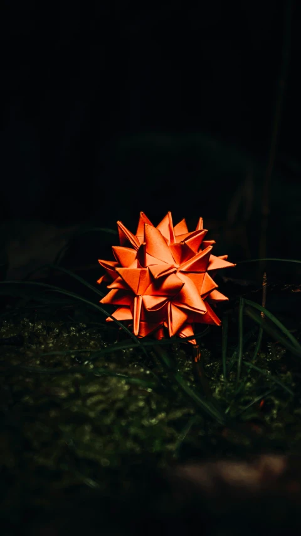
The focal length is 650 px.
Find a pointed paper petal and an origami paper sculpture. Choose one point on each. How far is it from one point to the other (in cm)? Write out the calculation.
Pointed paper petal: pixel (157, 245), depth ≈ 37.2 cm
Origami paper sculpture: pixel (163, 279), depth ≈ 35.9 cm
Offset across the image ≈ 2.0 cm
Depth offset = 37.2 - 35.9 = 1.3 cm
Distance = √(offset across the image² + depth offset²) = √(2.0² + 1.3²) = 2.4 cm
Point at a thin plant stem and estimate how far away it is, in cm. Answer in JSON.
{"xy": [240, 339], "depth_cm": 36.9}
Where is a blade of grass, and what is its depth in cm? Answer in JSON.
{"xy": [263, 316], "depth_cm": 40.3}
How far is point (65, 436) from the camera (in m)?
0.313
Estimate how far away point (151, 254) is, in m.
0.372
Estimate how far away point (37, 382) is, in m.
0.347
